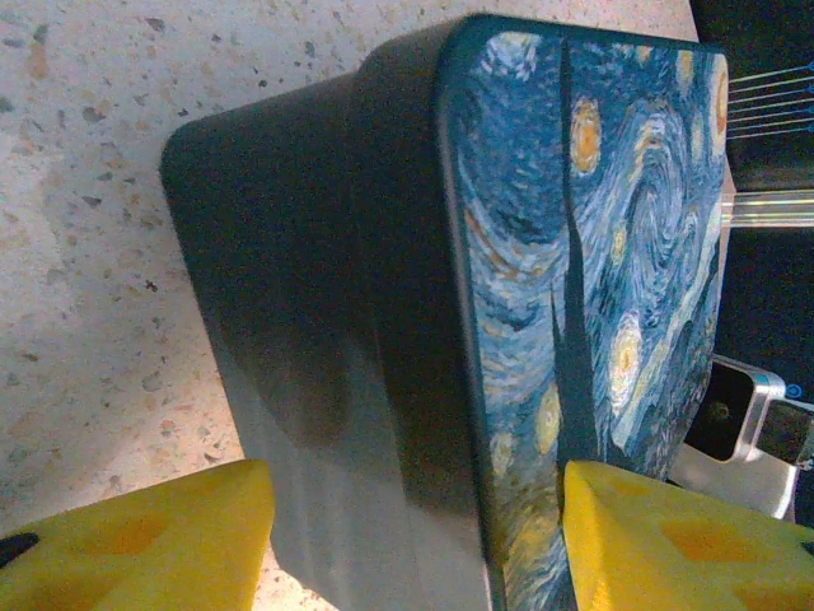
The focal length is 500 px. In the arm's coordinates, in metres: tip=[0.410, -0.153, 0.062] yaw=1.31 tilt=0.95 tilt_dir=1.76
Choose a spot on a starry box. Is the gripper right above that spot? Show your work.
Starry box: pixel (382, 255)
Where the gripper would land: (254, 425)
Gap right in the picture ≈ -0.021 m, ignoring height (the point only appears right of the landing spot because of the viewpoint)
Gap up in the picture ≈ 0.043 m
Picture right, in the arm's axes = (cos(yaw), sin(yaw)) = (cos(1.31), sin(1.31)) = (0.258, 0.966)
Picture up, in the arm's axes = (-sin(yaw), cos(yaw)) = (-0.966, 0.258)
Move = gap right × picture right + gap up × picture up = -0.021 × (0.258, 0.966) + 0.043 × (-0.966, 0.258) = (-0.047, -0.009) m
Target = tip + move = (0.410, -0.153) + (-0.047, -0.009) = (0.363, -0.162) m
Length of the move = √((-0.047)² + (-0.009)²) = 0.048 m
Lined up (within 0.02 m)? 0.048 ≥ 0.02, so no
